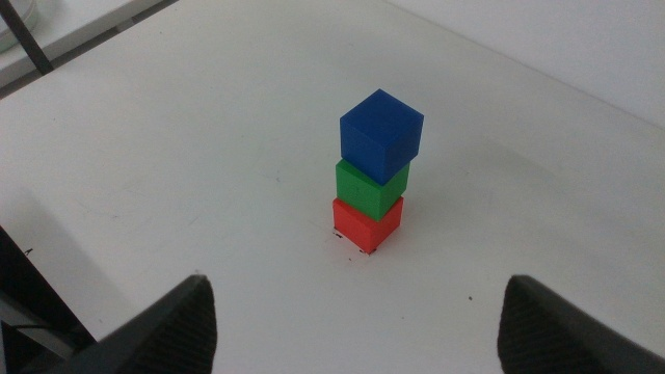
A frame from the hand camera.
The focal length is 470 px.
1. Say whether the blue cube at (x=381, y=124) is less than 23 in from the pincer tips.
yes
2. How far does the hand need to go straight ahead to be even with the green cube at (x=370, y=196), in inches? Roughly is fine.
approx. 11 in
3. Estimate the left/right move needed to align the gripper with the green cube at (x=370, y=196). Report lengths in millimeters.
25 mm right
